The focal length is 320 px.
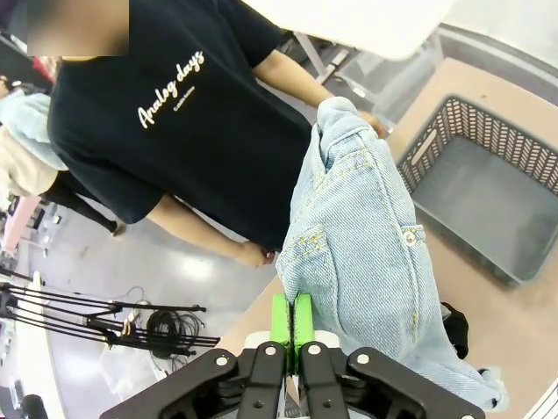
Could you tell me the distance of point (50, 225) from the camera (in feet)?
12.415

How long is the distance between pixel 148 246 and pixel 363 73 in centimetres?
204.3

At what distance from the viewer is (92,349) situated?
7.709ft

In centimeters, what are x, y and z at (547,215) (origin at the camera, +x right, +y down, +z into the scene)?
(49.5, 1.2, 43.4)

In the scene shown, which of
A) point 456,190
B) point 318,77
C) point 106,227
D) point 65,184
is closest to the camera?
point 456,190

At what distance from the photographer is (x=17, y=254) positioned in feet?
13.085

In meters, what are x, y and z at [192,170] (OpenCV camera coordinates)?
(-0.160, -0.071, 0.571)

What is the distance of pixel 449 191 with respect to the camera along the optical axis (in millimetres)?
559

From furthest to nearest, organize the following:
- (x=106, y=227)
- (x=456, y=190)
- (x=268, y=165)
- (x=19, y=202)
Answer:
(x=19, y=202) → (x=106, y=227) → (x=268, y=165) → (x=456, y=190)

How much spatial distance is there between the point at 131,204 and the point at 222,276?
143.5cm

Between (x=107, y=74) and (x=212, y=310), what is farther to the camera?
(x=212, y=310)

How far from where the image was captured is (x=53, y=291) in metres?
3.198

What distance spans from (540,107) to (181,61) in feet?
2.379

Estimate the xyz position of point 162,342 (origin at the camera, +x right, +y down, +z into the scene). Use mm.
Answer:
(-737, 841, 1807)

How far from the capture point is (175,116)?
1.647 ft

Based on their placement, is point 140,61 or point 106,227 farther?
point 106,227

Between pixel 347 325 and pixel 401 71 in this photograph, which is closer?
pixel 347 325

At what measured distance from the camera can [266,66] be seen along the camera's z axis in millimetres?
624

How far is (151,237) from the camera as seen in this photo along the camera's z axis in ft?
7.953

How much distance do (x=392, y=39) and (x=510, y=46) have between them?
4.088 ft

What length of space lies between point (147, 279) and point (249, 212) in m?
1.926

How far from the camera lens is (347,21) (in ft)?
2.965

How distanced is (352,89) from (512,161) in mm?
1491
